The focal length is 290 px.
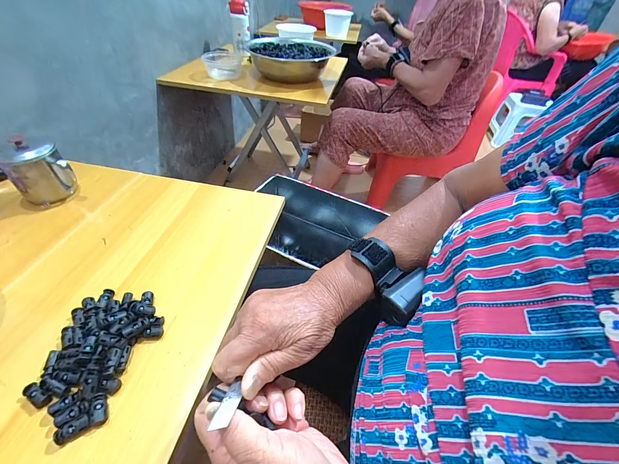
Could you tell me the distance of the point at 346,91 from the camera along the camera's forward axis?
1.32 m

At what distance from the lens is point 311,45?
1.09m

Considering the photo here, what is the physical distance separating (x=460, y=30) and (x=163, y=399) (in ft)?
3.50

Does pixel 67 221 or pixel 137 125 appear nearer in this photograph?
pixel 67 221

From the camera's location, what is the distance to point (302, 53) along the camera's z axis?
1.04 metres

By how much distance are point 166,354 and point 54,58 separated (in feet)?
2.39

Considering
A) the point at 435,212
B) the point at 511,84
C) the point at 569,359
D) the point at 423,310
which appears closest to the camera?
the point at 569,359

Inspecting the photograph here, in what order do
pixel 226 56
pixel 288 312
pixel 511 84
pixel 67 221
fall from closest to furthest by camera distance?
pixel 288 312
pixel 67 221
pixel 226 56
pixel 511 84

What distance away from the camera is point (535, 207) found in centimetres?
18.0

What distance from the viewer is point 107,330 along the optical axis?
32.2 centimetres

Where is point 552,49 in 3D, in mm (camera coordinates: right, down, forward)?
(1455, -1090, 1704)

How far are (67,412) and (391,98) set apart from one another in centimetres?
119.0

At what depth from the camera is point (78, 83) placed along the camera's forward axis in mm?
698

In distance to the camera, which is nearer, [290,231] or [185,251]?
[185,251]

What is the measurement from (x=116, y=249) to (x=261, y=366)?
332mm

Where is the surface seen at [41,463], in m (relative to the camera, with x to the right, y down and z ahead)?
(-0.237, 0.205, 0.253)

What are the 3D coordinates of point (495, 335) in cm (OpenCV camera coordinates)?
(10.6, 5.9, 16.2)

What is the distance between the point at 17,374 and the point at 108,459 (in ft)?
0.47

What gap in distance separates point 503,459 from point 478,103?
3.773 feet

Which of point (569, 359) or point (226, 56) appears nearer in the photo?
point (569, 359)

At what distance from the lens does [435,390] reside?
186 mm

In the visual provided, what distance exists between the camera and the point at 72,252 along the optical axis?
0.41 m

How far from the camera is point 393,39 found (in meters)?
1.85
